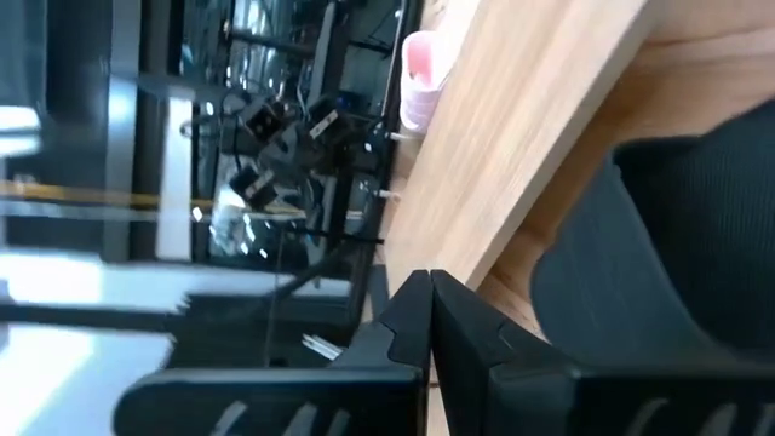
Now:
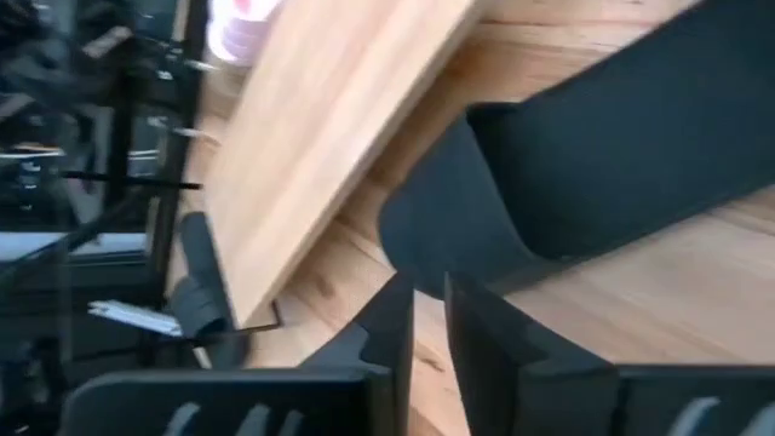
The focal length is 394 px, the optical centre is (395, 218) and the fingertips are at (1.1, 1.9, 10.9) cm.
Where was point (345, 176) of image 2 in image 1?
[500, 226]
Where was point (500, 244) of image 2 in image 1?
[654, 303]
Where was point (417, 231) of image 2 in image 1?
[569, 289]
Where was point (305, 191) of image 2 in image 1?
[465, 242]
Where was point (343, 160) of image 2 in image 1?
[498, 210]
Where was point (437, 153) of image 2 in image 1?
[586, 200]
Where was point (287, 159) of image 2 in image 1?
[450, 212]
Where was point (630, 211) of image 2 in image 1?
out of view
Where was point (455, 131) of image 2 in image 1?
[603, 173]
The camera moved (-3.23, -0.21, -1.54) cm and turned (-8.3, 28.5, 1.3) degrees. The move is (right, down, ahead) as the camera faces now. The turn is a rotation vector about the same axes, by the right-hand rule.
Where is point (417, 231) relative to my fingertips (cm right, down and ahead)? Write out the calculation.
Same point in image 1: (569, 289)
Lens distortion: small
Corrected for the turn = (569, 289) rotated by (8.3, -28.5, -1.3) degrees = (362, 225)
Disparity in x = 362 - 417 = -55 px
Pixels from centre = 362 - 395 = -33 px
Depth = (focal length · move right - pixels from centre · move ahead) / disparity = (394 · (-3.23) - (-33) · (-1.54)) / (-55) = (-1272.62 - 50.82) / (-55) = -1323.44 / (-55) = 24.1 cm
Right of the camera = (x - centre x) · depth / focal length = (417 - 395) · 24.1 / 394 = 1.3 cm
Down from the camera = (y - centre y) · depth / focal length = (231 - 218) · 24.1 / 394 = 0.8 cm
From the fingertips = (right, down, depth) - fingertips = (1.3, 0.8, 24.1) - (1.1, 1.9, 10.9) = (0.2, -1.1, 13.2) cm
Between the fingers? no
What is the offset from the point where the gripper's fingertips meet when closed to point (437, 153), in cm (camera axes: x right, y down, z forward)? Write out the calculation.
Same point in image 1: (586, 200)
Lens distortion: small
Corrected for the turn = (586, 200) rotated by (8.3, -28.5, -1.3) degrees = (377, 144)
Disparity in x = 377 - 437 = -60 px
Pixels from centre = 377 - 395 = -18 px
Depth = (focal length · move right - pixels from centre · move ahead) / disparity = (394 · (-3.23) - (-18) · (-1.54)) / (-60) = (-1272.62 - 27.72) / (-60) = -1300.34 / (-60) = 21.7 cm
Right of the camera = (x - centre x) · depth / focal length = (437 - 395) · 21.7 / 394 = 2.3 cm
Down from the camera = (y - centre y) · depth / focal length = (153 - 218) · 21.7 / 394 = -3.6 cm
From the fingertips = (right, down, depth) - fingertips = (2.3, -3.6, 21.7) - (1.1, 1.9, 10.9) = (1.2, -5.5, 10.8) cm
Between the fingers? no
